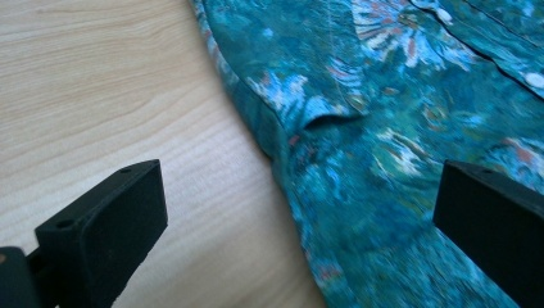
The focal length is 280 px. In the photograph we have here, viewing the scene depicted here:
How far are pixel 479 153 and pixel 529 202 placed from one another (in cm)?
11.4

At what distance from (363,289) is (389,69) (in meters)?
0.14

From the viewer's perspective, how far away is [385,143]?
15.6 centimetres

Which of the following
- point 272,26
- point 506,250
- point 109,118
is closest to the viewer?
point 506,250

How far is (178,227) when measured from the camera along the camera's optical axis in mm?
123

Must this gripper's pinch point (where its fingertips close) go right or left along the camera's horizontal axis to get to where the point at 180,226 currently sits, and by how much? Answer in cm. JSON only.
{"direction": "left", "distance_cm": 5.0}

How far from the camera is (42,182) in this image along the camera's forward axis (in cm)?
12.4

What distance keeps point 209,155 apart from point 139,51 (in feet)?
0.28

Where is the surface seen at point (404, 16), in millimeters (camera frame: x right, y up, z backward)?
(102, 107, -213)

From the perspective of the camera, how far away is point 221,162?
0.14 m

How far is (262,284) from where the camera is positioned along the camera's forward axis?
0.379 ft

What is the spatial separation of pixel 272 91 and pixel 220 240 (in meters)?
0.07

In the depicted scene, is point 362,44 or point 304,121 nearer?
point 304,121

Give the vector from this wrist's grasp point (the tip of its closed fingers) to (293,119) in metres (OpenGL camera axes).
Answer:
(0.000, 0.024, -0.017)

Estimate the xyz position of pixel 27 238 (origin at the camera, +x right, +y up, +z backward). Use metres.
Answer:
(-0.100, -0.034, -0.113)

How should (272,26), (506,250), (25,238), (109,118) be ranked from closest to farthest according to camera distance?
(506,250) → (25,238) → (109,118) → (272,26)

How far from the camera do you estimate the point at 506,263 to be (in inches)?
2.54

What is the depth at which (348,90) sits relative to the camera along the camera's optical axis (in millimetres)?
156

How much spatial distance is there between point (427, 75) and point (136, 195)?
0.631 feet

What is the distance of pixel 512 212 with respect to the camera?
0.06m

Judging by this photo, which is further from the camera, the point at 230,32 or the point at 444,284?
the point at 230,32

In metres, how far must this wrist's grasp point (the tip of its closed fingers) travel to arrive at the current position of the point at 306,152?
0.04

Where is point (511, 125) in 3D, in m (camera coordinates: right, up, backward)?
(0.149, 0.018, -0.172)

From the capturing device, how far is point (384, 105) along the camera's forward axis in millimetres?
167

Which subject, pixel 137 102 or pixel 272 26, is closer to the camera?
pixel 137 102

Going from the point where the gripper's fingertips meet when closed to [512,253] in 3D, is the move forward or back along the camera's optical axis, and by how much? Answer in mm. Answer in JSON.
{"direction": "back", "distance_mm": 50}

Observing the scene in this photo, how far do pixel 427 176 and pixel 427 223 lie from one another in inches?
1.05
